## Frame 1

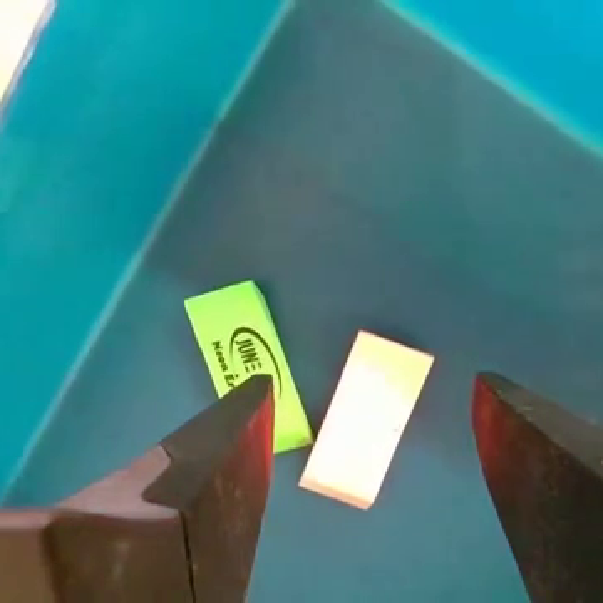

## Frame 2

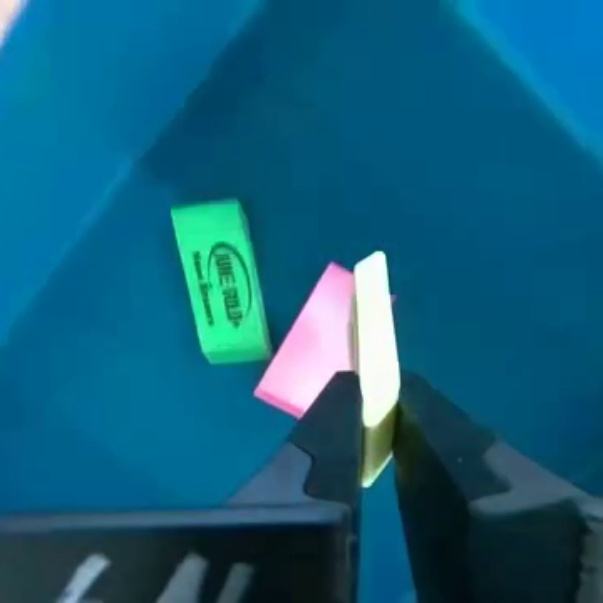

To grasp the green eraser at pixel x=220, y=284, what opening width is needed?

20 millimetres

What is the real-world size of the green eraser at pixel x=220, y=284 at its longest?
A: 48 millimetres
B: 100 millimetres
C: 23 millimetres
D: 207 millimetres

A

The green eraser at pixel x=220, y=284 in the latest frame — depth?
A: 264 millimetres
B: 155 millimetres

B

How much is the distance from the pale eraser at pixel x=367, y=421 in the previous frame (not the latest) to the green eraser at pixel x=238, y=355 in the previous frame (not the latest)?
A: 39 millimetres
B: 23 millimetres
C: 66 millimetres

A

